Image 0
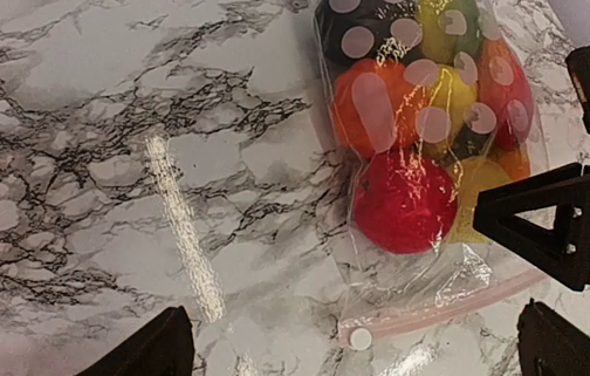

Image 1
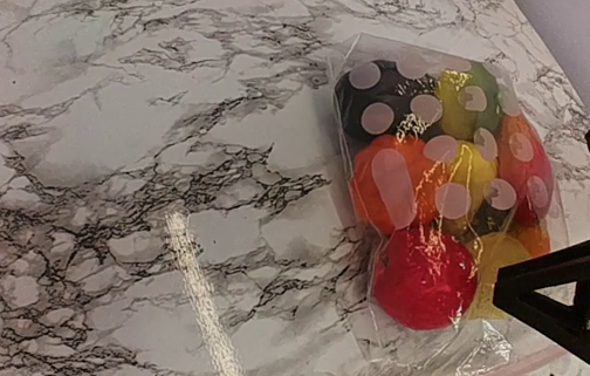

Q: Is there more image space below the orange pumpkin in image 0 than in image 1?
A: yes
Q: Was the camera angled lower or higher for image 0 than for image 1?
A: lower
